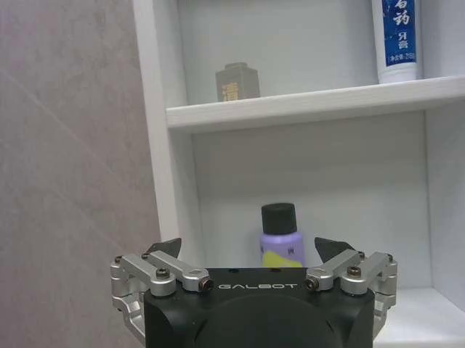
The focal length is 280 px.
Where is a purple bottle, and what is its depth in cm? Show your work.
Pixel: (281, 243)
Opposite edges: (262, 235), (301, 235)
Apparent size = 301 - 262 = 39 px
True size: about 3.8 cm
Distance = focal length * true size / apparent size = 280 * 3.8 / 39 = 27.3 cm
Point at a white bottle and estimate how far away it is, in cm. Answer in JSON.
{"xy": [396, 18], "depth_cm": 26.4}
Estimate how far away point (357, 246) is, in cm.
32.1
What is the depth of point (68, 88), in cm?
32.2
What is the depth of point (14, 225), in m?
0.343
